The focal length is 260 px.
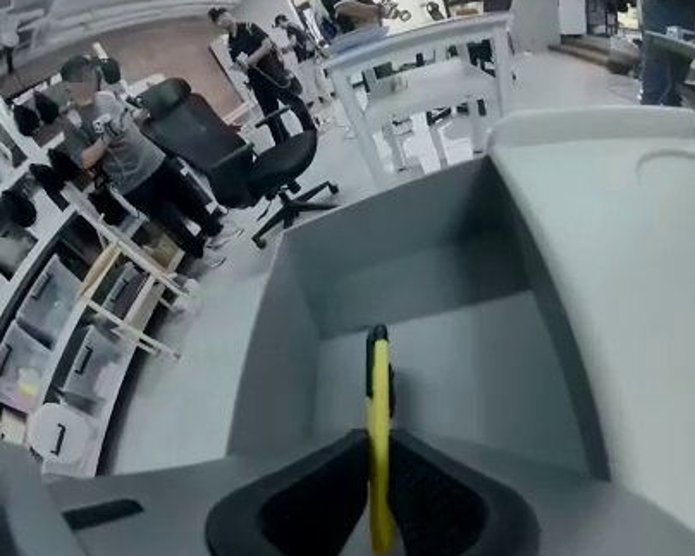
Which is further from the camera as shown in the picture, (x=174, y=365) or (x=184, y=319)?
(x=184, y=319)

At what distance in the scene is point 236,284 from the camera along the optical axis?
1.581 meters

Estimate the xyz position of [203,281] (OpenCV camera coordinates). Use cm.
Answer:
(-106.4, 1.0, 181.3)

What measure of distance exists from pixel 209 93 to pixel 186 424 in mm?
4307

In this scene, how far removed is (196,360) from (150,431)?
0.509 meters

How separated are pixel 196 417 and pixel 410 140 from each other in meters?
2.296

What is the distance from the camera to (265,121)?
142.0cm

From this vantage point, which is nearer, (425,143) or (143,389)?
(143,389)

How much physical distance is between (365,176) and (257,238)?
84.8 centimetres

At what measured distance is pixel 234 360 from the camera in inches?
46.55

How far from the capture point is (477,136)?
4.500 ft

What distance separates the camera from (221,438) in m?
0.944

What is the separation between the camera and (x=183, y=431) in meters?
1.048

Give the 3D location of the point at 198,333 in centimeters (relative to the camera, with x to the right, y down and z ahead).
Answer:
(-91.1, 31.7, 145.4)

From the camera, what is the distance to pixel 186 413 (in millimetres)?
1104

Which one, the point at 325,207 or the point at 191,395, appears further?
the point at 325,207

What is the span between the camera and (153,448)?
3.469 ft

